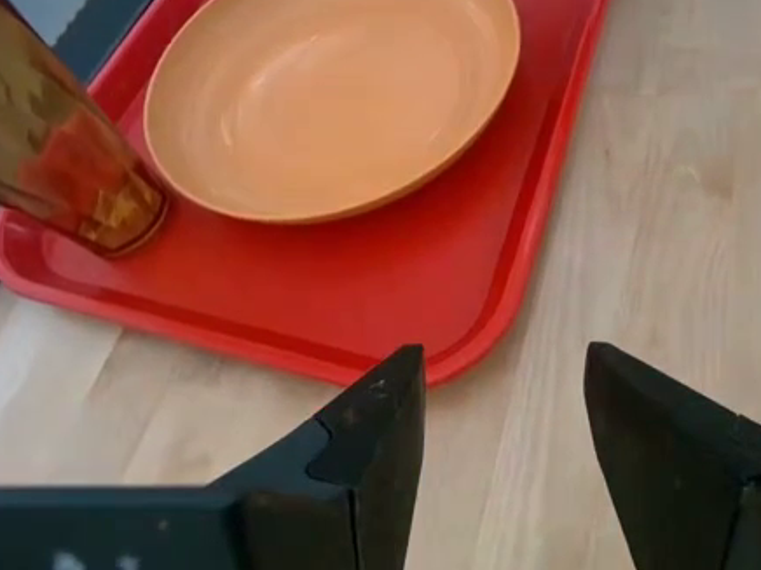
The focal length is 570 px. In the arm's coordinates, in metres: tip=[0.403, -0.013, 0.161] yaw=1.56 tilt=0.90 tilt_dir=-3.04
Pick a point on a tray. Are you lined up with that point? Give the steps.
Tray: at (414, 291)
Going straight down, the gripper lands at: (534, 515)
Gap right in the picture: about -0.056 m
Gap up in the picture: about 0.116 m
Picture right, in the arm's axes = (cos(yaw), sin(yaw)) = (cos(1.56), sin(1.56)) = (0.011, 1.000)
Picture up, in the arm's axes = (-sin(yaw), cos(yaw)) = (-1.000, 0.011)
Move = gap right * picture right + gap up * picture up = -0.056 * (0.011, 1.000) + 0.116 * (-1.000, 0.011) = (-0.117, -0.055) m
New position = tip + move = (0.403, -0.013) + (-0.117, -0.055) = (0.286, -0.068) m
Length of the move = sqrt((-0.117)^2 + (-0.055)^2) = 0.129 m
Lined up (within 0.02 m)? 0.129 >= 0.02, so no
